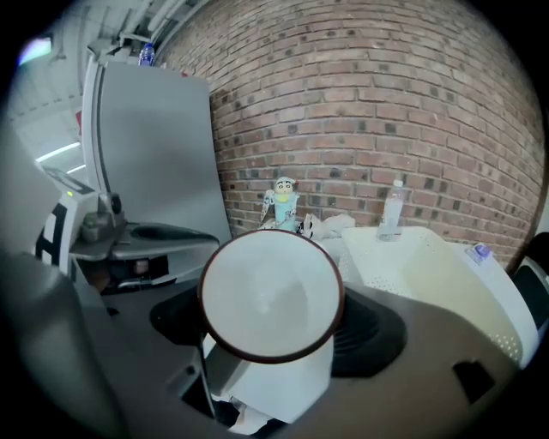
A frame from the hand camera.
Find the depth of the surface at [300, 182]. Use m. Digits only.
0.536
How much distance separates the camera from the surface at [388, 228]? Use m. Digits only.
0.382
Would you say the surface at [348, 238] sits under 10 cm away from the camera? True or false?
False.
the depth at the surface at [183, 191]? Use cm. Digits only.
48.3
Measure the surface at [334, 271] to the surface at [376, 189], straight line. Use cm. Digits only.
49.9
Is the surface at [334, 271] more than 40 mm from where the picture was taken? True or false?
True.
